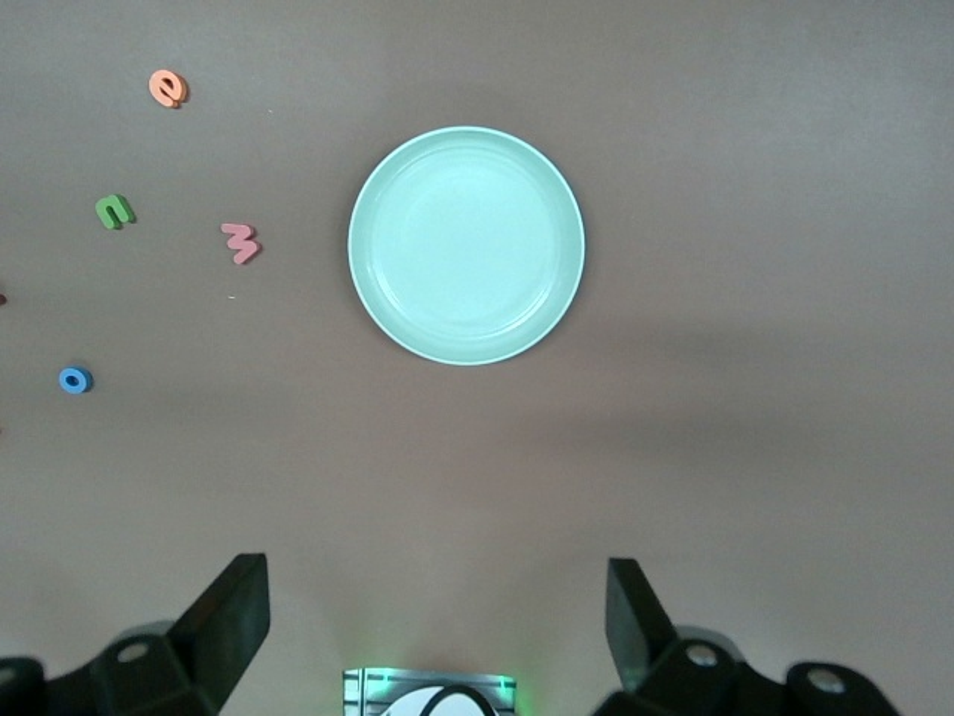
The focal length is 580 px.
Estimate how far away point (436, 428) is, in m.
0.56
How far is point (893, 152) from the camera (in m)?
0.48
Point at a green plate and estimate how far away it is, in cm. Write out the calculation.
Position in the image: (467, 245)
Edge pixels: (348, 246), (585, 246)
Span in the image = 585 - 348 = 237 px
Actual span ≈ 19.8 cm
Depth = focal length · actual span / span in the image = 580 · 19.8 / 237 = 48.5 cm
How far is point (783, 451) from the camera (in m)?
0.57
